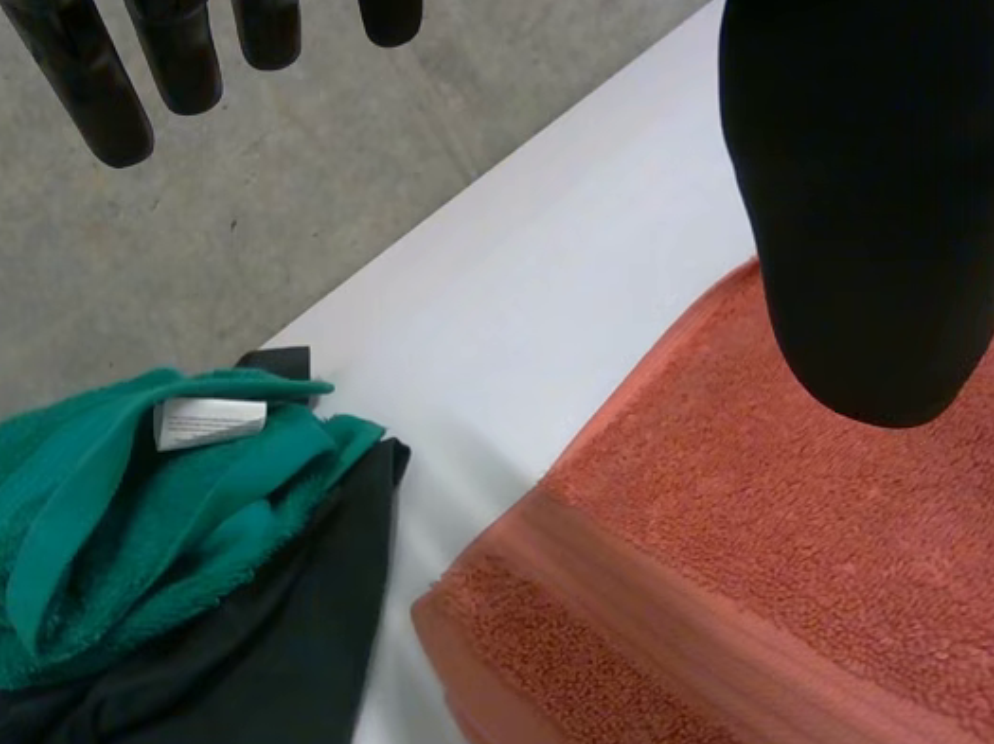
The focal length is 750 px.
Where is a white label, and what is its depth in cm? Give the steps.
Position in the image: (186, 421)
Edges: (154, 424), (264, 424)
Apparent size = 264 - 154 = 110 px
Real size ≈ 4.9 cm
Depth = focal length * real size / apparent size = 750 * 4.9 / 110 = 33.4 cm
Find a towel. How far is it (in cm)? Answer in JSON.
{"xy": [55, 540], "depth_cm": 28.0}
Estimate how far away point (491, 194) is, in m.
0.639
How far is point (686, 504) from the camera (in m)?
0.249
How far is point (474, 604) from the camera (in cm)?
26.6
